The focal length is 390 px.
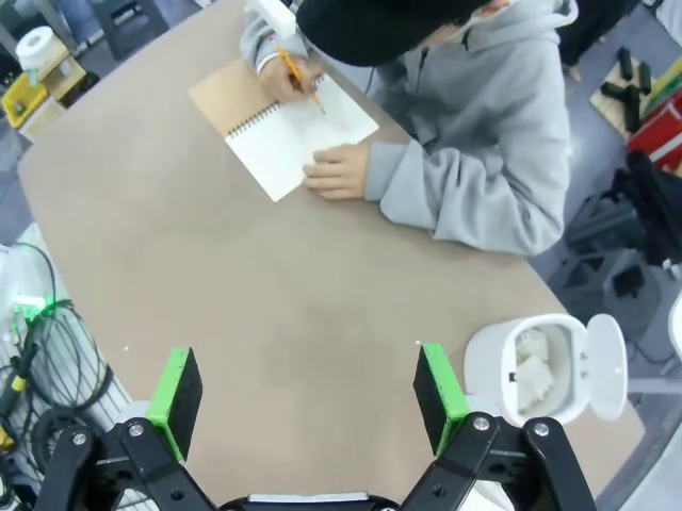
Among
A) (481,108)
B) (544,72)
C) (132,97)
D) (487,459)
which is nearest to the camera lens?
(487,459)

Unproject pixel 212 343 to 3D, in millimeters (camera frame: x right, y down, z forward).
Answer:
(-182, 112, 525)

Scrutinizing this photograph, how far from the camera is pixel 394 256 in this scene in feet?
1.819

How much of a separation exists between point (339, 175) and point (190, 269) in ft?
0.847

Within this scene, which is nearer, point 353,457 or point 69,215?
point 353,457

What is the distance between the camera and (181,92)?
610 mm

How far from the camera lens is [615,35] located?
181.8 centimetres

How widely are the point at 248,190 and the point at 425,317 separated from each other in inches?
12.71

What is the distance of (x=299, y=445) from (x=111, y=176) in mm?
532

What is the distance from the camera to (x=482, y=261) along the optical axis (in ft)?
1.820

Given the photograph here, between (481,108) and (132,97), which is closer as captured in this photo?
(481,108)

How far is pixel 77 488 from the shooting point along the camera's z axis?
6.6 centimetres

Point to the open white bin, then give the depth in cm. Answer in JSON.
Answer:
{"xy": [482, 367], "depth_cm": 45.1}

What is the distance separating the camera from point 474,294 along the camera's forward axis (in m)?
0.545

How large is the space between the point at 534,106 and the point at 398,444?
0.502m

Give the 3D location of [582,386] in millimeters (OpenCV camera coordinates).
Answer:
(294, 149, 392)

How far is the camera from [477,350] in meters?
0.479

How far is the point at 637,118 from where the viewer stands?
61.95 inches
